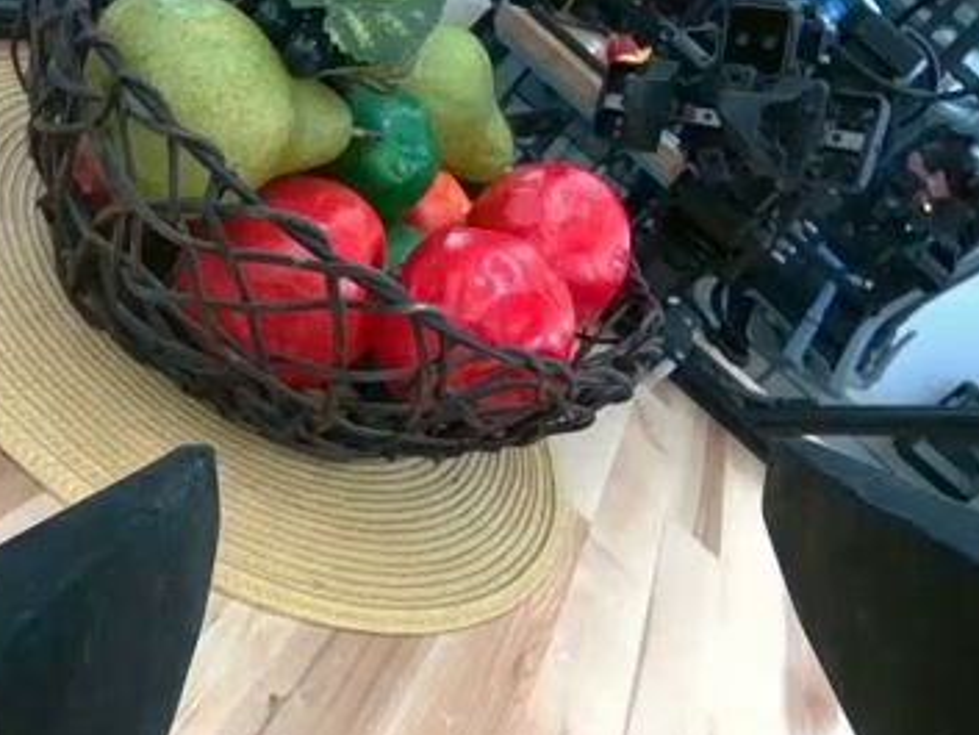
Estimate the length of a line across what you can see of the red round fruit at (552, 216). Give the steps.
Physical size: about 7.5 cm
Endpoints: (505, 175), (624, 279)
Size in the image = sqrt((624 - 505)^2 + (279 - 175)^2) = 158 px
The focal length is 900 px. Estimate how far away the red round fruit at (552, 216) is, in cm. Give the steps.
Depth = focal length * physical size / size in the image = 900 * 7.5 / 158 = 42.7 cm
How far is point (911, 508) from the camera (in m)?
0.083
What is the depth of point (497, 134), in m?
0.499
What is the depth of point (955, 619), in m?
0.073
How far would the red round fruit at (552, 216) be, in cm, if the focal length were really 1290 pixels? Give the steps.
Depth = focal length * physical size / size in the image = 1290 * 7.5 / 158 = 61.2 cm
